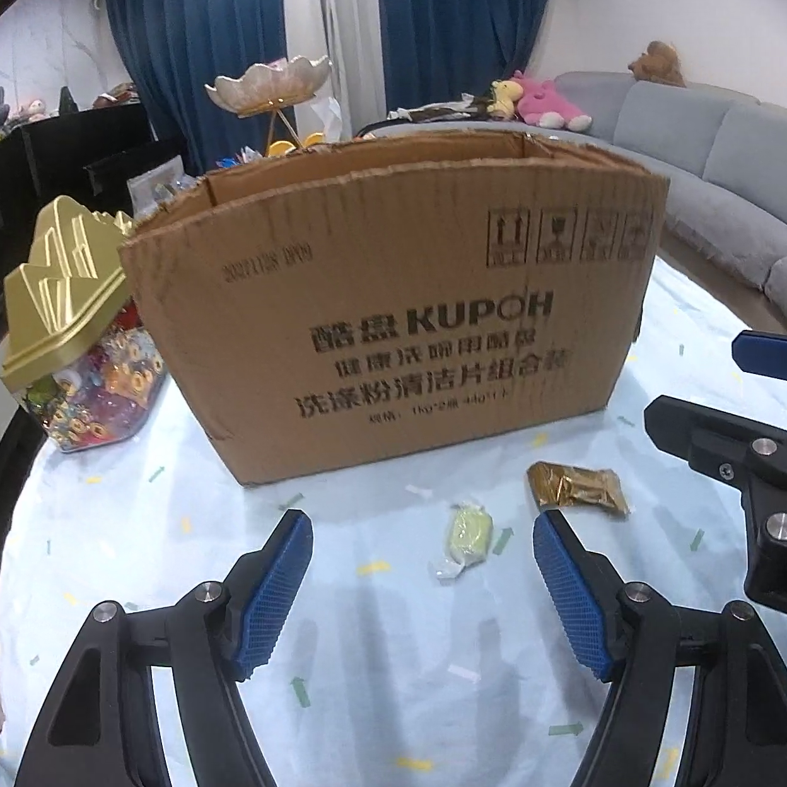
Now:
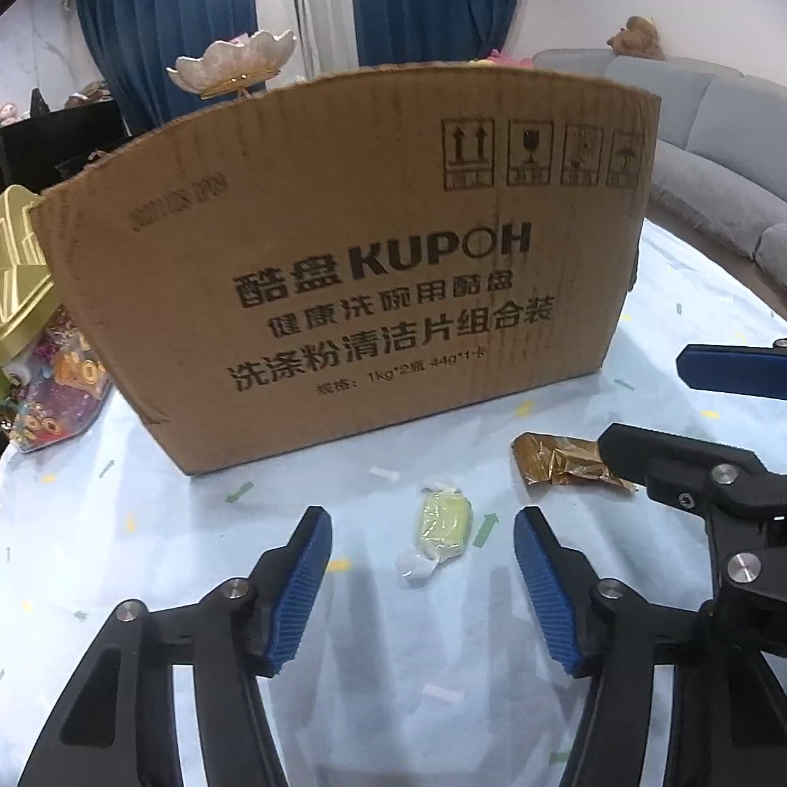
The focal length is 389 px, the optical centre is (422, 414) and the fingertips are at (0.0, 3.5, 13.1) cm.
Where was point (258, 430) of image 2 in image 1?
[313, 450]
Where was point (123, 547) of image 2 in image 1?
[177, 548]
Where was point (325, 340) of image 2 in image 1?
[380, 380]
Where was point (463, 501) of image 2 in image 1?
[486, 516]
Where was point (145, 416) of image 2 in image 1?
[212, 433]
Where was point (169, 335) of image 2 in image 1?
[247, 369]
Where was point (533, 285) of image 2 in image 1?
[552, 341]
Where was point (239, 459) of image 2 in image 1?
[292, 473]
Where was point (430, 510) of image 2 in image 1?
[458, 523]
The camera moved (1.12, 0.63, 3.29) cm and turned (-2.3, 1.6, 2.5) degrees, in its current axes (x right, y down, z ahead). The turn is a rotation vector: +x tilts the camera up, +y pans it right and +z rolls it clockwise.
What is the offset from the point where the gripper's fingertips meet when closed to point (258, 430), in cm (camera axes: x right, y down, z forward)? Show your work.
Match in image 1: (313, 450)
Lens distortion: too large to triangulate
Depth by eye ≈ 16.0 cm
Right of the camera ≈ -7.2 cm
Down from the camera ≈ 0.7 cm
Offset = (right, down, depth) - fingertips = (-7.2, 0.7, 16.0) - (0.0, 3.5, 13.1) = (-7.2, -2.8, 2.9) cm
If I closed now, would that point be between the fingertips? no
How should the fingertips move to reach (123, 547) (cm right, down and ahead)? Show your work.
Match in image 1: (177, 548)
Lens distortion: too large to triangulate
Depth by eye ≈ 14.6 cm
Right of the camera ≈ -15.3 cm
Down from the camera ≈ 6.8 cm
Offset = (right, down, depth) - fingertips = (-15.3, 6.8, 14.6) - (0.0, 3.5, 13.1) = (-15.3, 3.3, 1.5) cm
If I closed now, would that point be between the fingertips? no
